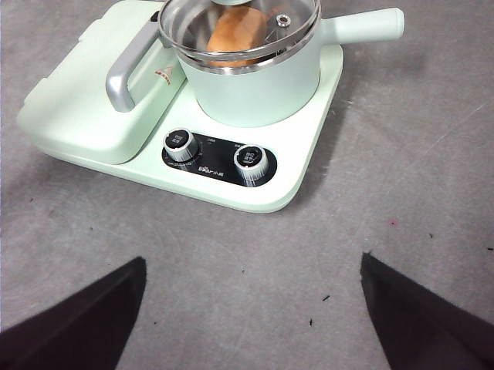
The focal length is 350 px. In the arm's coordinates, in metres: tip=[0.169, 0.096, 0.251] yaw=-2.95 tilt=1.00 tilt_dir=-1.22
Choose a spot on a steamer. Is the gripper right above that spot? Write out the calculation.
Steamer: at (258, 85)
Going straight down, the gripper lands at: (313, 364)
Offset right in the image ≈ -0.021 m
Offset up in the image ≈ 0.229 m
Image right, in the arm's axes = (cos(yaw), sin(yaw)) = (cos(-2.95), sin(-2.95)) = (-0.982, -0.190)
Image up, in the arm's axes = (-sin(yaw), cos(yaw)) = (0.190, -0.982)
Move = offset right × image right + offset up × image up = -0.021 × (-0.982, -0.190) + 0.229 × (0.190, -0.982) = (0.064, -0.221) m
New position = tip + move = (0.169, 0.096) + (0.064, -0.221) = (0.233, -0.125) m
Distance to move = √(0.064² + (-0.221)²) = 0.230 m
Lined up (within 0.02 m)? 0.230 ≥ 0.02, so no
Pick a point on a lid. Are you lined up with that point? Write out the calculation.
Lid: at (181, 23)
Going straight down, the gripper lands at: (313, 364)
Offset right in the image ≈ -0.095 m
Offset up in the image ≈ 0.303 m
Image right, in the arm's axes = (cos(yaw), sin(yaw)) = (cos(-2.95), sin(-2.95)) = (-0.982, -0.190)
Image up, in the arm's axes = (-sin(yaw), cos(yaw)) = (0.190, -0.982)
Move = offset right × image right + offset up × image up = -0.095 × (-0.982, -0.190) + 0.303 × (0.190, -0.982) = (0.151, -0.279) m
New position = tip + move = (0.169, 0.096) + (0.151, -0.279) = (0.320, -0.183) m
Distance to move = √(0.151² + (-0.279)²) = 0.317 m
Lined up (within 0.02 m)? 0.317 ≥ 0.02, so no
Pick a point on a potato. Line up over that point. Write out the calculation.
Potato: at (235, 31)
Going straight down, the gripper lands at: (313, 364)
Offset right in the image ≈ -0.038 m
Offset up in the image ≈ 0.281 m
Image right, in the arm's axes = (cos(yaw), sin(yaw)) = (cos(-2.95), sin(-2.95)) = (-0.982, -0.190)
Image up, in the arm's axes = (-sin(yaw), cos(yaw)) = (0.190, -0.982)
Move = offset right × image right + offset up × image up = -0.038 × (-0.982, -0.190) + 0.281 × (0.190, -0.982) = (0.091, -0.269) m
New position = tip + move = (0.169, 0.096) + (0.091, -0.269) = (0.260, -0.173) m
Distance to move = √(0.091² + (-0.269)²) = 0.284 m
Lined up before moving (within 0.02 m)? 0.284 ≥ 0.02, so no
